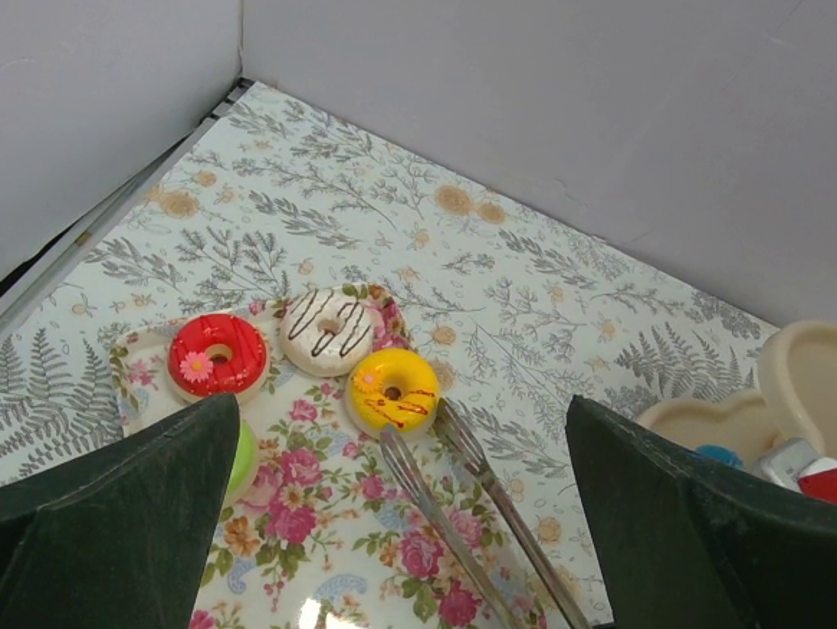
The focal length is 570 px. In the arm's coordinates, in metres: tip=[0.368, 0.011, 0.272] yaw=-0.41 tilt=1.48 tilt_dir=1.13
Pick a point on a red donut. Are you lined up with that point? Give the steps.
Red donut: at (220, 354)
Spot straight below the gripper: (294, 589)
Gap right in the image ≈ -0.070 m
Gap up in the image ≈ 0.147 m
Image right, in the arm's axes = (cos(yaw), sin(yaw)) = (cos(-0.41), sin(-0.41)) = (0.917, -0.399)
Image up, in the arm's axes = (-sin(yaw), cos(yaw)) = (0.399, 0.917)
Move = gap right · image right + gap up · image up = -0.070 · (0.917, -0.399) + 0.147 · (0.399, 0.917) = (-0.006, 0.163) m
New position = tip + move = (0.368, 0.011) + (-0.006, 0.163) = (0.362, 0.174) m
Distance to move = √((-0.006)² + 0.163²) = 0.163 m
Lined up (within 0.02 m)? 0.163 ≥ 0.02, so no
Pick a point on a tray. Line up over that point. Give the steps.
Tray: at (328, 575)
Spot straight below the gripper: (294, 589)
Gap right in the image ≈ 0.021 m
Gap up in the image ≈ 0.010 m
Image right, in the arm's axes = (cos(yaw), sin(yaw)) = (cos(-0.41), sin(-0.41)) = (0.917, -0.399)
Image up, in the arm's axes = (-sin(yaw), cos(yaw)) = (0.399, 0.917)
Move = gap right · image right + gap up · image up = 0.021 · (0.917, -0.399) + 0.010 · (0.399, 0.917) = (0.023, 0.001) m
New position = tip + move = (0.368, 0.011) + (0.023, 0.001) = (0.391, 0.012) m
Distance to move = √(0.023² + 0.001²) = 0.023 m
Lined up before the move (within 0.02 m)? 0.023 ≥ 0.02, so no
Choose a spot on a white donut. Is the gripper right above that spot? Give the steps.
White donut: at (325, 328)
Spot straight below the gripper: (294, 589)
Gap right in the image ≈ -0.001 m
Gap up in the image ≈ 0.173 m
Image right, in the arm's axes = (cos(yaw), sin(yaw)) = (cos(-0.41), sin(-0.41)) = (0.917, -0.399)
Image up, in the arm's axes = (-sin(yaw), cos(yaw)) = (0.399, 0.917)
Move = gap right · image right + gap up · image up = -0.001 · (0.917, -0.399) + 0.173 · (0.399, 0.917) = (0.068, 0.159) m
New position = tip + move = (0.368, 0.011) + (0.068, 0.159) = (0.436, 0.170) m
Distance to move = √(0.068² + 0.159²) = 0.173 m
Lined up (within 0.02 m)? 0.173 ≥ 0.02, so no
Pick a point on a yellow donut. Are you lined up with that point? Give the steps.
Yellow donut: at (393, 387)
Spot straight below the gripper: (294, 589)
Gap right in the image ≈ 0.052 m
Gap up in the image ≈ 0.133 m
Image right, in the arm's axes = (cos(yaw), sin(yaw)) = (cos(-0.41), sin(-0.41)) = (0.917, -0.399)
Image up, in the arm's axes = (-sin(yaw), cos(yaw)) = (0.399, 0.917)
Move = gap right · image right + gap up · image up = 0.052 · (0.917, -0.399) + 0.133 · (0.399, 0.917) = (0.101, 0.101) m
New position = tip + move = (0.368, 0.011) + (0.101, 0.101) = (0.469, 0.112) m
Distance to move = √(0.101² + 0.101²) = 0.143 m
Lined up (within 0.02 m)? 0.143 ≥ 0.02, so no
